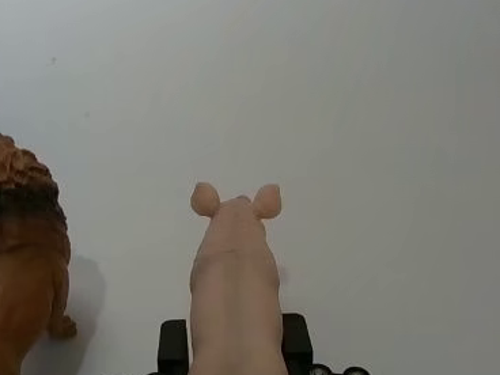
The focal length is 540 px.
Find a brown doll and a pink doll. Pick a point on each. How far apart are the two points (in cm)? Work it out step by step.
Brown doll: pixel (4, 307), depth ≈ 15.4 cm
Pink doll: pixel (234, 313), depth ≈ 15.5 cm
Difference across the image ≈ 6.6 cm
Depth difference = 15.5 − 15.4 = 0.1 cm
Distance = √(difference across the image² + depth difference²) = √(6.6² + 0.1²) = 6.6 cm
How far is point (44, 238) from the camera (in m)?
0.166
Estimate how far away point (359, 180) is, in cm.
25.6
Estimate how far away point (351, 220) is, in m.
0.239
